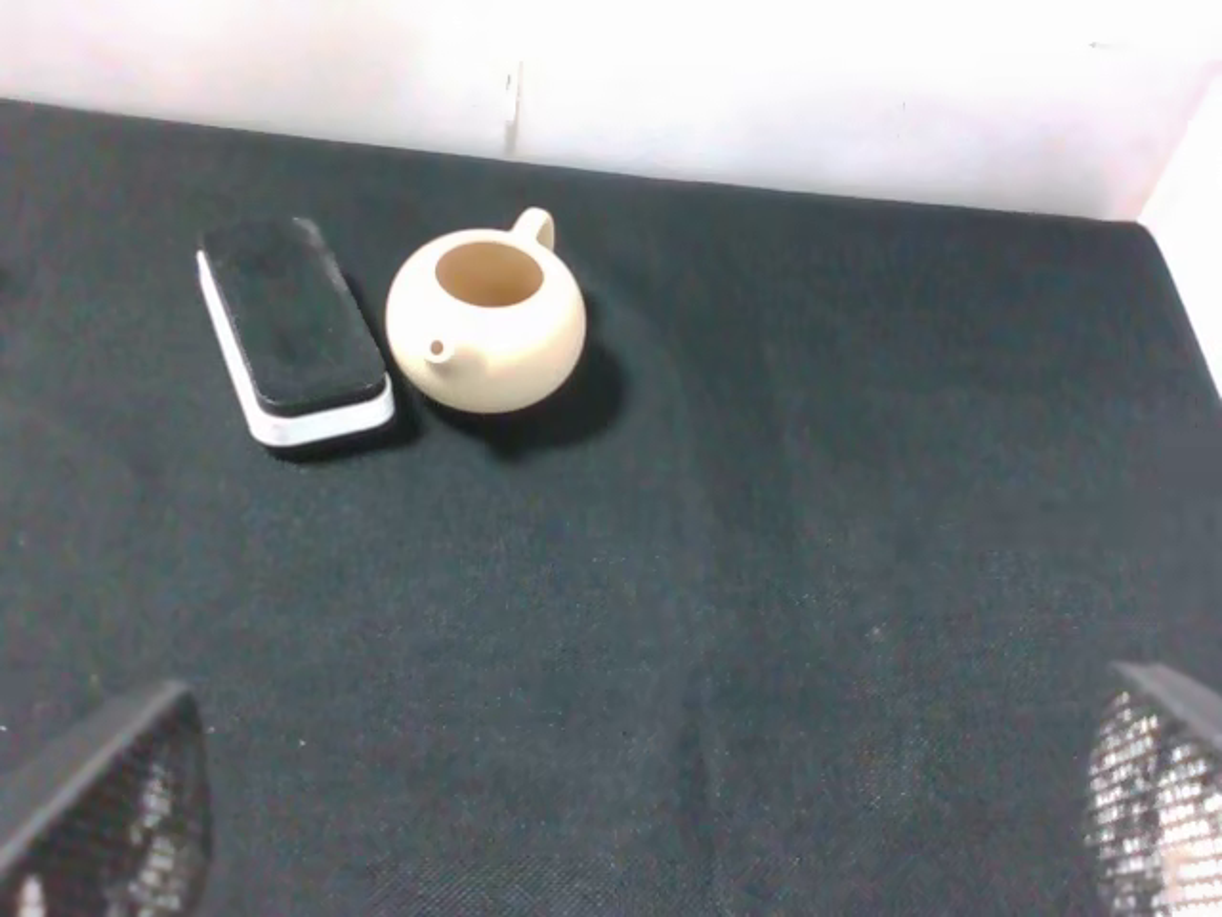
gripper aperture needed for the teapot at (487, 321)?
8.5 centimeters
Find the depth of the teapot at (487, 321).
46.6 centimeters
